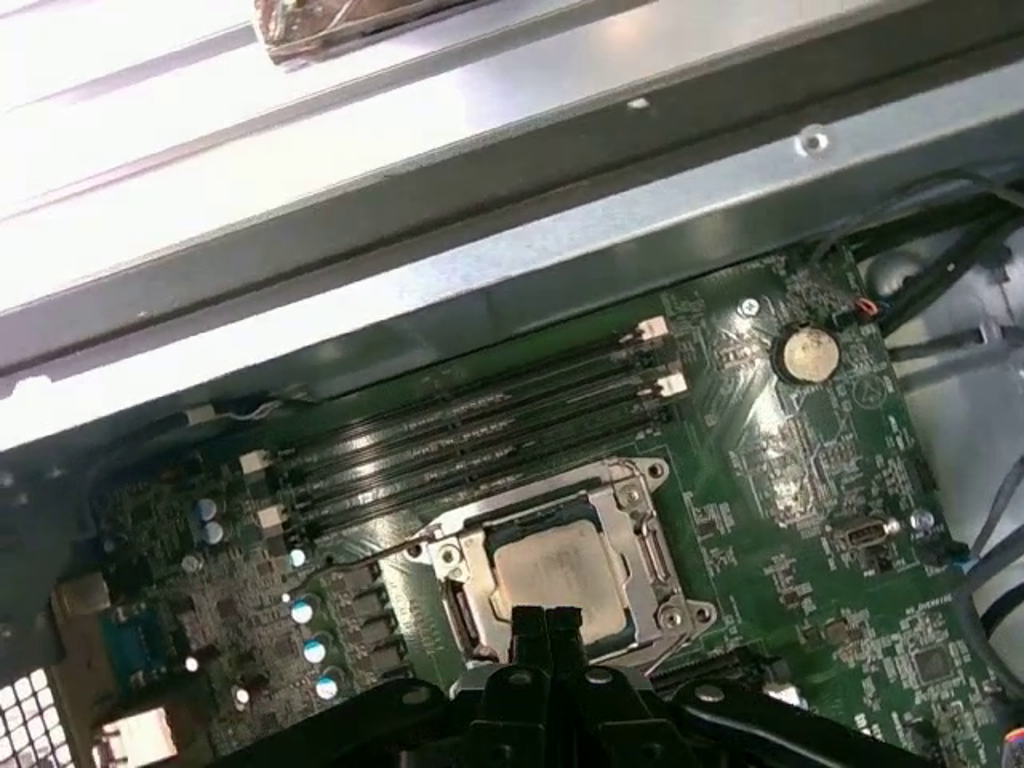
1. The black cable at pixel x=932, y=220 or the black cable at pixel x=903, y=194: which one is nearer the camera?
That would be the black cable at pixel x=903, y=194.
